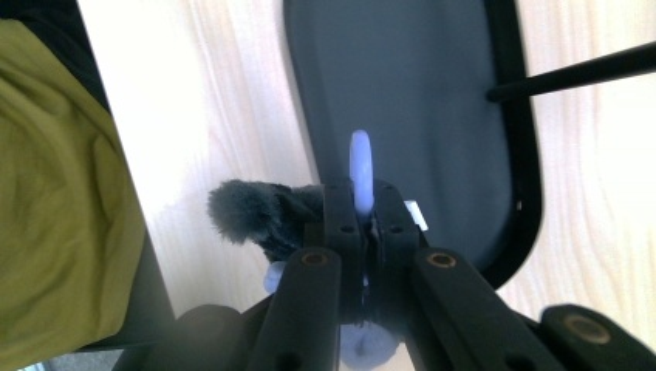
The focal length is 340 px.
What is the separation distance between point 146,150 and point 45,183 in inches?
4.83

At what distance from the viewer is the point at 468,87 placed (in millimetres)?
254

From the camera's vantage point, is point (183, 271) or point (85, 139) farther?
point (85, 139)

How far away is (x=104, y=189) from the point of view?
0.316 m

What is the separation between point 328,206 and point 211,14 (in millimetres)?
219

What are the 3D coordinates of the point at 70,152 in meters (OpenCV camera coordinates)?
(-0.225, -0.030, 0.293)

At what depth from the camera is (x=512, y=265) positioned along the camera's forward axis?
253mm

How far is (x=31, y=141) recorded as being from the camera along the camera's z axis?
30.3cm

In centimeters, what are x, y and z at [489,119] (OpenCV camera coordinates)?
(12.6, -5.1, 25.7)

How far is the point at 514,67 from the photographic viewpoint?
9.23 inches

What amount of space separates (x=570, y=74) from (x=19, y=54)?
444 millimetres

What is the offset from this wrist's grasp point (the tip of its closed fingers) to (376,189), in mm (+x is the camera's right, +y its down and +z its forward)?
(9, -7, 7)

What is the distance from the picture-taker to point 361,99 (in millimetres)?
256

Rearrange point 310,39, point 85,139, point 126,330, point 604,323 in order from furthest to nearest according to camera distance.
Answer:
1. point 126,330
2. point 85,139
3. point 310,39
4. point 604,323

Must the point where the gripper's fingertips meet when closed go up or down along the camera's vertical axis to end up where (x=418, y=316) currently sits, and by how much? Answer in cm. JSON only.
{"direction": "down", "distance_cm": 2.1}

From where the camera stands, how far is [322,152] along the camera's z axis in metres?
0.262

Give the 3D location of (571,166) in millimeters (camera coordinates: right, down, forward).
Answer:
(197, -16, 268)

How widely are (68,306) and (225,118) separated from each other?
10.19 inches

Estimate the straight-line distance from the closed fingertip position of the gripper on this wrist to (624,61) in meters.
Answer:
0.138

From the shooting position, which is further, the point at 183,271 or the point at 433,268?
the point at 183,271

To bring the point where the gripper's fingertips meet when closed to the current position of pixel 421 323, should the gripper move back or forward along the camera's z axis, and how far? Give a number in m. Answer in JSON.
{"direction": "back", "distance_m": 0.039}

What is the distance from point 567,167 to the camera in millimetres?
268

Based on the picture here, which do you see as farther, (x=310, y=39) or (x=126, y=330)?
(x=126, y=330)

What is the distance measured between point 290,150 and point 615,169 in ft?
0.861

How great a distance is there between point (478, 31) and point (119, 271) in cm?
39.1

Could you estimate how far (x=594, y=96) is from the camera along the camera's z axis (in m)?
0.260

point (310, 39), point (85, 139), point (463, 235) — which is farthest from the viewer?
point (85, 139)
